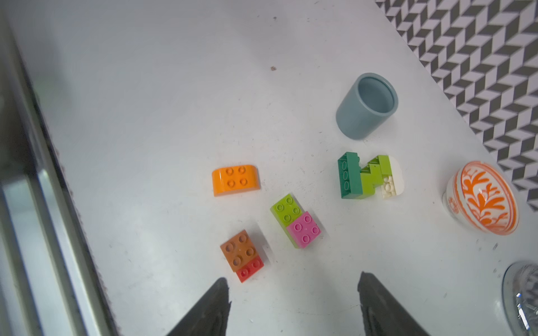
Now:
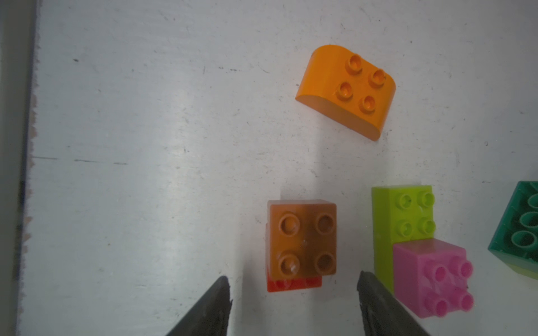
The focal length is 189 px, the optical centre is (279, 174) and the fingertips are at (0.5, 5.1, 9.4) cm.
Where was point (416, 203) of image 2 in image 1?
[286, 204]
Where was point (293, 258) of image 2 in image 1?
[239, 258]
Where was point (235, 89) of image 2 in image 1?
[185, 210]
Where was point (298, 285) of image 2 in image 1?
[252, 270]
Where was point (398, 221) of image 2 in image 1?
[282, 216]
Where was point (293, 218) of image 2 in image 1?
[229, 244]
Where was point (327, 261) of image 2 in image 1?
[250, 250]
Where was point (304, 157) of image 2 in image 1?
[231, 217]
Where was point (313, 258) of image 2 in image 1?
[244, 253]
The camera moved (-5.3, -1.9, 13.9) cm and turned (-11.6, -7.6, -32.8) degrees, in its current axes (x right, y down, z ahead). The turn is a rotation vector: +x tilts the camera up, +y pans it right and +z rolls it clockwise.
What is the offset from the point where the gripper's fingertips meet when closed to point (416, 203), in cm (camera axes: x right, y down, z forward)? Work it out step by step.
In image 1: (286, 204)
Lens distortion: small
Without the rotation = (286, 204) rotated by (11.6, 7.6, 32.8) degrees = (303, 174)
Shift in x = 303 - 416 = -113 px
Pixels from centre = 303 - 279 = 24 px
Depth = (focal length · move right - pixels from centre · move ahead) / shift = (189 · (-5.3) - 24 · 13.9) / (-113) = (-1001.7 - 333.6) / (-113) = -1335.3 / (-113) = 11.8 cm
Right of the camera ≈ 8.5 cm
Down from the camera ≈ 1.6 cm
From the fingertips = (right, down, depth) - fingertips = (8.5, 1.6, 11.8) - (0.5, 5.1, 9.4) = (8.0, -3.5, 2.4) cm
Would closing now pinch that exact spot? no
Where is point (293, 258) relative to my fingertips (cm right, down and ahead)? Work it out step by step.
In image 1: (239, 258)
Lens distortion: small
Without the rotation = (239, 258) rotated by (11.6, 7.6, 32.8) degrees = (239, 191)
Shift in y = 191 - 258 = -67 px
Pixels from centre = 191 - 174 = 17 px
Depth = (focal length · move down - pixels from centre · move ahead) / shift = (189 · (-1.9) - 17 · 13.9) / (-67) = (-359.1 - 236.3) / (-67) = -595.4 / (-67) = 8.9 cm
Right of the camera ≈ 0.6 cm
Down from the camera ≈ 3.7 cm
From the fingertips = (right, down, depth) - fingertips = (0.6, 3.7, 8.9) - (0.5, 5.1, 9.4) = (0.1, -1.4, -0.5) cm
Would closing now pinch that exact spot? maybe
